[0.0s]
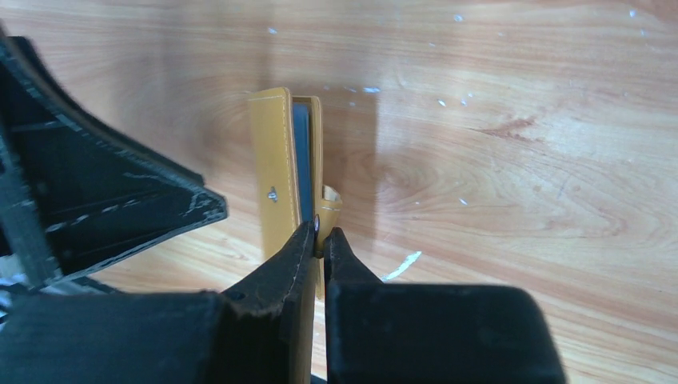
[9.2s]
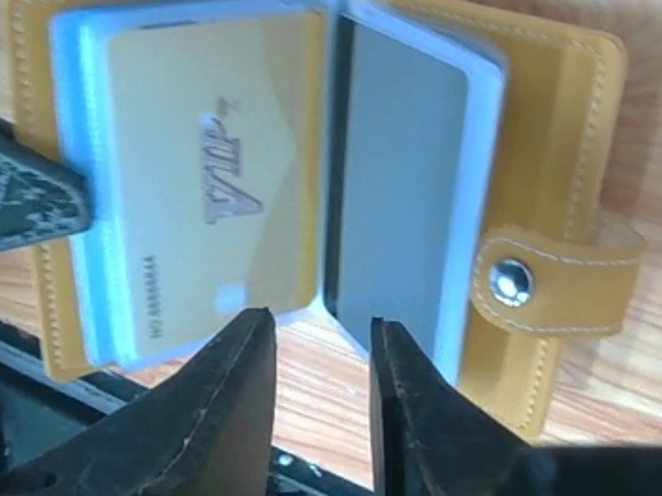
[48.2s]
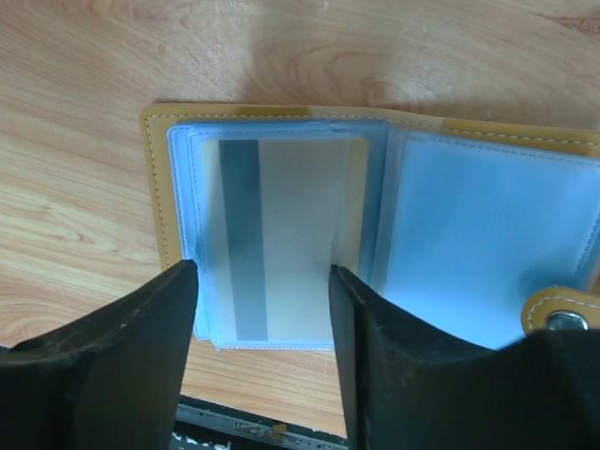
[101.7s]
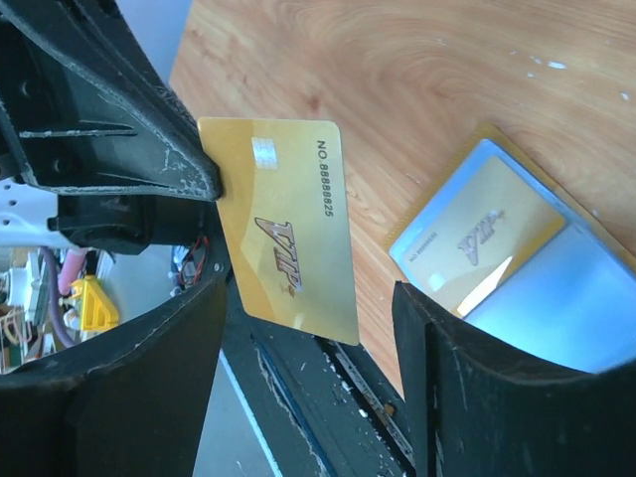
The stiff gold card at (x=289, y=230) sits 6 in from the camera.
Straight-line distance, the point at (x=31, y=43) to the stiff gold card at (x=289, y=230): 5 in.
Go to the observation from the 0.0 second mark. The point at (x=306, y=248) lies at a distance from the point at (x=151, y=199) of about 4 in.
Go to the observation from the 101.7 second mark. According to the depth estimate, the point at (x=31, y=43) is 6 in from the camera.
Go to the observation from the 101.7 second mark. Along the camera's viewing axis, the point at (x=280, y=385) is 15 in out.
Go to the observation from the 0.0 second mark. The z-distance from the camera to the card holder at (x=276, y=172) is 7 in.
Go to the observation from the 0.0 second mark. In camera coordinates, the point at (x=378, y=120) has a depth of 8 in.
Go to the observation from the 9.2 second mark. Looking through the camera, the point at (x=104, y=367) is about 8 in away.
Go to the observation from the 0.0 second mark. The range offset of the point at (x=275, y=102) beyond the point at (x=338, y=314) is 5 in.
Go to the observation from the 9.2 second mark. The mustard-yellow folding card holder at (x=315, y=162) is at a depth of 8 in.
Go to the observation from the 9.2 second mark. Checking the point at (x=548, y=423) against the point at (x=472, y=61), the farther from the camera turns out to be the point at (x=548, y=423).
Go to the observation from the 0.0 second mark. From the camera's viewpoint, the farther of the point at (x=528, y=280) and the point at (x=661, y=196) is the point at (x=528, y=280).
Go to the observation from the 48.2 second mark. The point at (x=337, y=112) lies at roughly 5 in from the camera.
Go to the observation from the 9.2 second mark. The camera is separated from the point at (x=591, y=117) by 6 in.
